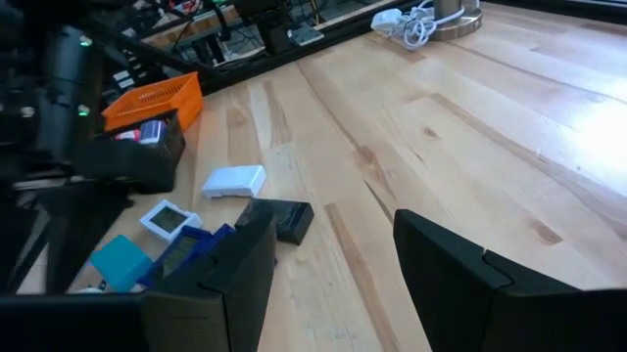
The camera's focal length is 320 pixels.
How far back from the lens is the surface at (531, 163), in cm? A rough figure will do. That's 25 centimeters.
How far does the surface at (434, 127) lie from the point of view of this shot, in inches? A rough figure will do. Its depth is about 13 inches.
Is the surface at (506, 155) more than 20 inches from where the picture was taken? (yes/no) No
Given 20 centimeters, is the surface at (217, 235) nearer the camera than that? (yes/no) No
